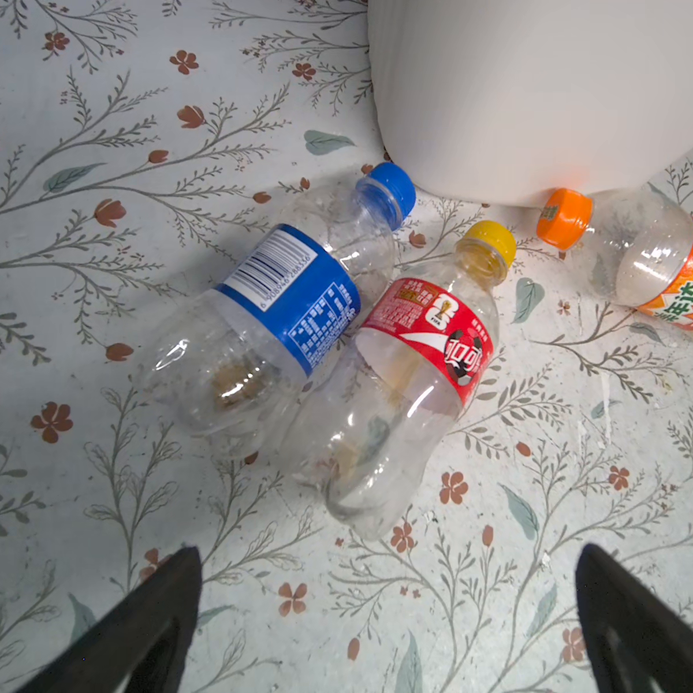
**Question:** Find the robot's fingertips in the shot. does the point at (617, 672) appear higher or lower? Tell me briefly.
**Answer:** The point at (617, 672) is lower in the shot.

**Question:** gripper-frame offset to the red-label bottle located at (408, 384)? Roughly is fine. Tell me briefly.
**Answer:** Head 0 inches to the right, 0 inches up and 3 inches forward.

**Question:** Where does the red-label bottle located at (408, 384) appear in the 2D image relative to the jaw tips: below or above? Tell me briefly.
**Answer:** In the 2D image, the red-label bottle located at (408, 384) is above the jaw tips.

